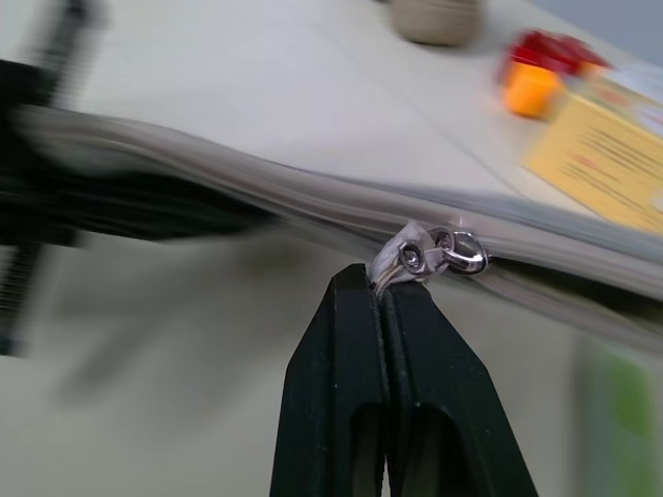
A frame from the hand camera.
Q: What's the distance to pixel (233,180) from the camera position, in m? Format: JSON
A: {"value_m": 0.092}
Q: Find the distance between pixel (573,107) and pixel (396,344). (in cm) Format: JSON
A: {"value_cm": 27.2}
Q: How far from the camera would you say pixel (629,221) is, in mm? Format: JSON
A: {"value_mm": 266}
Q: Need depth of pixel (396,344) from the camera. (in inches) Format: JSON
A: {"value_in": 2.6}
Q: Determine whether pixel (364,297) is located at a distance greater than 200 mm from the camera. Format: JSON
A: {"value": false}
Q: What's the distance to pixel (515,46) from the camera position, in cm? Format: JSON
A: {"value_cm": 39.8}
